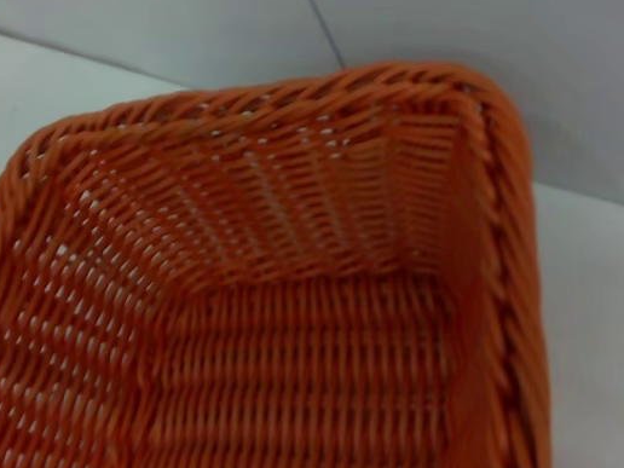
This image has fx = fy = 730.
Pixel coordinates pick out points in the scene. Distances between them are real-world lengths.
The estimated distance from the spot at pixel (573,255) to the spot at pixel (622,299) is 26 mm.
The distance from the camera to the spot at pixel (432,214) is 283 mm.
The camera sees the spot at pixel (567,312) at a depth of 294 mm.
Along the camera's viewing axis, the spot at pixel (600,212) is 309 mm out.
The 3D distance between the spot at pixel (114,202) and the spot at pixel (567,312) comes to 191 mm.
